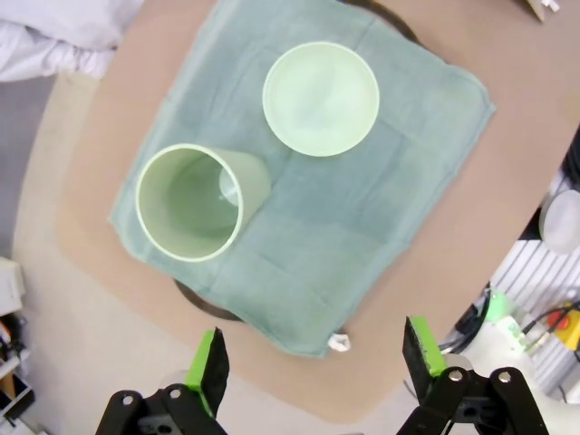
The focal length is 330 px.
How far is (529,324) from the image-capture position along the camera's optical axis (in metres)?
0.487

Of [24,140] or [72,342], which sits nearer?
[24,140]

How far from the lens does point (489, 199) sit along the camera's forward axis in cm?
35.7

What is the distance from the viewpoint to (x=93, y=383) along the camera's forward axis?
1715mm

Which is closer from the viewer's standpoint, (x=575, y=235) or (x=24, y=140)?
(x=575, y=235)

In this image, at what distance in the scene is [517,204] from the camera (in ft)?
1.156

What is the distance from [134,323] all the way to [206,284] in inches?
54.56

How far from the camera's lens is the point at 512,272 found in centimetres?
51.2

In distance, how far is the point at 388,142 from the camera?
352 millimetres

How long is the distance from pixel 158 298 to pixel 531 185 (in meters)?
0.536

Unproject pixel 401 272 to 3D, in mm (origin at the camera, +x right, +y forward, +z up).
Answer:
(139, 393, -62)

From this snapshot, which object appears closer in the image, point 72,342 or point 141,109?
point 141,109

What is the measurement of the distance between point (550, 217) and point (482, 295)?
7.27 inches

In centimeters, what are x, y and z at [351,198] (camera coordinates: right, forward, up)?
(7.0, 37.3, 2.7)

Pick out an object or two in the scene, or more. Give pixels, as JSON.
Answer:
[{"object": "green cup", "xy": [201, 202]}]

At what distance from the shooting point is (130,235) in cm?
40.9

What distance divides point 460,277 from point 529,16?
0.370 meters

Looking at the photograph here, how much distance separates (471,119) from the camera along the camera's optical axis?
32.2cm
